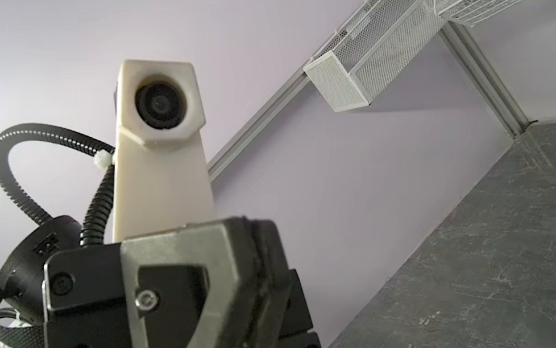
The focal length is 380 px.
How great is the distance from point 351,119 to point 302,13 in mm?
210

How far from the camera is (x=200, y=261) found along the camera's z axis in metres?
0.093

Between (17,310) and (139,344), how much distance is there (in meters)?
0.127

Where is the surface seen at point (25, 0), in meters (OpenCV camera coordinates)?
(-0.430, -0.273, 0.666)

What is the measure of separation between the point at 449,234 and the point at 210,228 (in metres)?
0.716

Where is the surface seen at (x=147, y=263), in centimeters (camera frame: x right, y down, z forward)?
(-4.4, 2.8, 12.4)

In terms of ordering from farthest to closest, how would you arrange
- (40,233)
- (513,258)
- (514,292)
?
1. (513,258)
2. (514,292)
3. (40,233)

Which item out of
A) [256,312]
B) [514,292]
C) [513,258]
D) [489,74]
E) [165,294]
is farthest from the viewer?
[489,74]

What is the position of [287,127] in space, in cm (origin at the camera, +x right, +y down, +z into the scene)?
(1.7, -8.0, 75.7)

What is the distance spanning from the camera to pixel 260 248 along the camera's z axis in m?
0.082

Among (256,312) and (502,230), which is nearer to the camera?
(256,312)

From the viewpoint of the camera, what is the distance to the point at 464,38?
0.810 meters

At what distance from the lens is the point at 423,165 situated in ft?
2.678

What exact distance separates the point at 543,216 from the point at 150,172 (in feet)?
2.007

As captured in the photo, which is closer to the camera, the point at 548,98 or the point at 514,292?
the point at 514,292

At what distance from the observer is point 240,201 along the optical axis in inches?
29.11

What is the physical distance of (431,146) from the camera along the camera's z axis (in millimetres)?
820

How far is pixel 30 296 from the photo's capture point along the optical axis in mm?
197

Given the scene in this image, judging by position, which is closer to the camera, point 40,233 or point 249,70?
point 40,233

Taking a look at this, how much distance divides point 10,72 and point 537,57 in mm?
925

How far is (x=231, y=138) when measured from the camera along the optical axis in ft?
2.412

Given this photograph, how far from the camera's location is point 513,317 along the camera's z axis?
482 millimetres

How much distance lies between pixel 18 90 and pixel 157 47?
0.250 m
